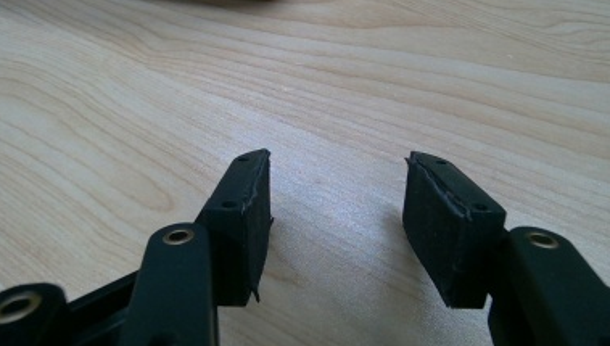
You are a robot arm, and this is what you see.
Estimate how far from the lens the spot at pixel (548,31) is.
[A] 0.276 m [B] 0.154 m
B
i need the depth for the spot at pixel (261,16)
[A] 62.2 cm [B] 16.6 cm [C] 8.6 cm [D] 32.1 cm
B
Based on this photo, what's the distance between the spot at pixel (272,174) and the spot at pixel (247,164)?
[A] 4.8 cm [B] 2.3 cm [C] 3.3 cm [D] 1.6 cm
C
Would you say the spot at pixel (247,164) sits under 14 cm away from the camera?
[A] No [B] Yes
B
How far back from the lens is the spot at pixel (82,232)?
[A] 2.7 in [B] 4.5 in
B
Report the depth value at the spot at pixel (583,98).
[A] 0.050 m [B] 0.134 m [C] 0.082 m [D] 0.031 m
B
